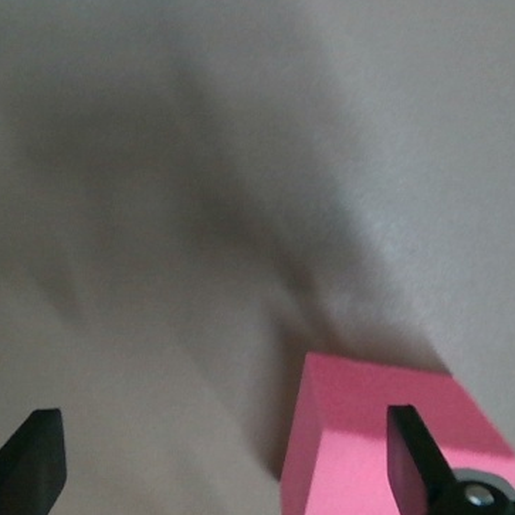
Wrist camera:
**Question:** What distance is the pink block from the robot's fingertips?
**Answer:** 43 millimetres

